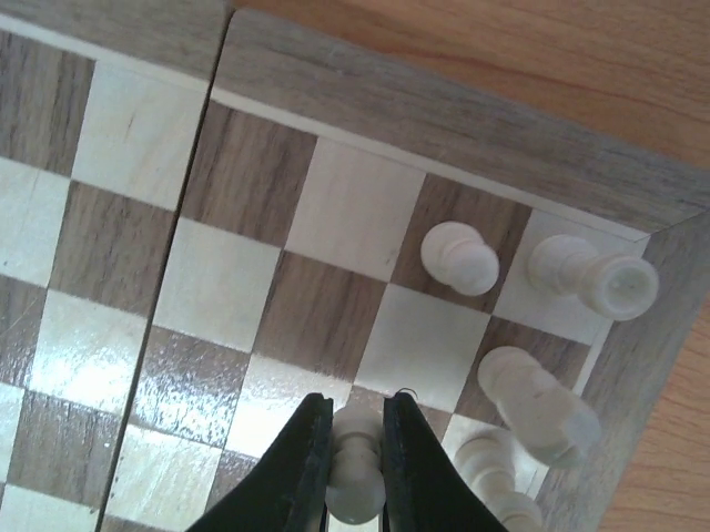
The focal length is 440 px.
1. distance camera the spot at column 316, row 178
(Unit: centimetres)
It's 11.2 centimetres away.
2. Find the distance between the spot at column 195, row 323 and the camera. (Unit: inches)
Close to 4.6 inches.
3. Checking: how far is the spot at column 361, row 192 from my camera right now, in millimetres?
Its depth is about 113 millimetres.
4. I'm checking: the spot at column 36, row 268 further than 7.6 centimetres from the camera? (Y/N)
Y
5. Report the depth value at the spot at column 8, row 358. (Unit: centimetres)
Somewhere near 12.0 centimetres.
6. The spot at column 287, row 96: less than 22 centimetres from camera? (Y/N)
Y
